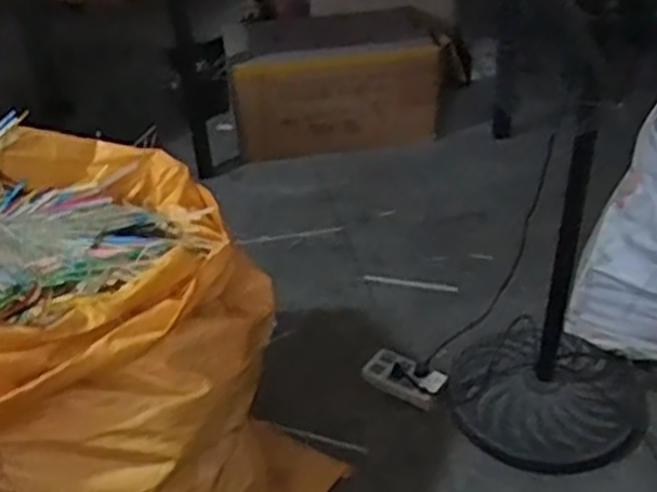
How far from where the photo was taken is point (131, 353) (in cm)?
119.2

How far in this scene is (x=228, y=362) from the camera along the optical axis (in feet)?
4.213

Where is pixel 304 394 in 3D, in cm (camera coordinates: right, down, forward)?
(-4.9, 30.5, 165.3)

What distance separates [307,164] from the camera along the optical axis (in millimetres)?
2174

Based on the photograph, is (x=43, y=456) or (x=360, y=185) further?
(x=360, y=185)

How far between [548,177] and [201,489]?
82.3cm

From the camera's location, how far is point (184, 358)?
1.233 m

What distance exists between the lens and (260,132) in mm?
2314

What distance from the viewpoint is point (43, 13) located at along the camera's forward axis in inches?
96.90

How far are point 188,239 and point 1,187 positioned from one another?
348mm

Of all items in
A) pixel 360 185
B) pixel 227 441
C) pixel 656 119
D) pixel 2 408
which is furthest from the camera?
pixel 360 185

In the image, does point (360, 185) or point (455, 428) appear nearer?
point (455, 428)

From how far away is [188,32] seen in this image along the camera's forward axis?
8.019 ft

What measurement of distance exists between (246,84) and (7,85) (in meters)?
0.862

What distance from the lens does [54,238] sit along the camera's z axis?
4.362 ft

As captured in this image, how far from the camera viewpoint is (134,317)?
1210mm

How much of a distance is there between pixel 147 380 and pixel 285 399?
498 millimetres

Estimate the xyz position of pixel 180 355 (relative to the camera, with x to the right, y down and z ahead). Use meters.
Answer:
(-0.226, 0.167, 1.229)

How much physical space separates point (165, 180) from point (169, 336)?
1.426 feet

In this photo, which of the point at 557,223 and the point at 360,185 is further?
the point at 360,185

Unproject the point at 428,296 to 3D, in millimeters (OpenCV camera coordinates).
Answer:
(257, 131, 2077)

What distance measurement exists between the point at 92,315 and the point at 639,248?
1137 millimetres

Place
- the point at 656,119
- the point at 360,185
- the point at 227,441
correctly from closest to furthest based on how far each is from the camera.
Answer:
the point at 227,441, the point at 656,119, the point at 360,185
